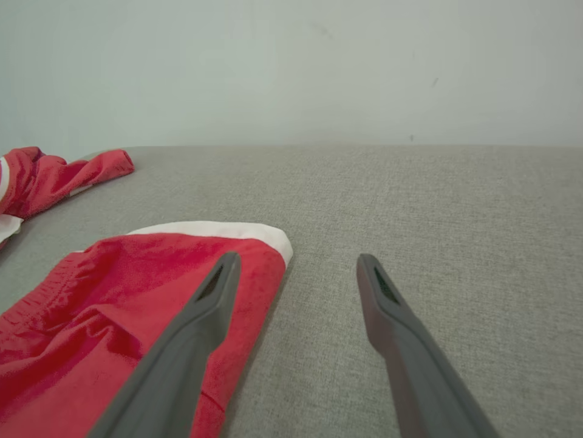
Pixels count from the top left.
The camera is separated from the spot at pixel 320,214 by 9.2 in.
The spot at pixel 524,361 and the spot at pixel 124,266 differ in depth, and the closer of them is the spot at pixel 524,361.
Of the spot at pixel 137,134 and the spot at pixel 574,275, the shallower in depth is the spot at pixel 574,275.
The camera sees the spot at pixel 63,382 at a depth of 5.2 in.
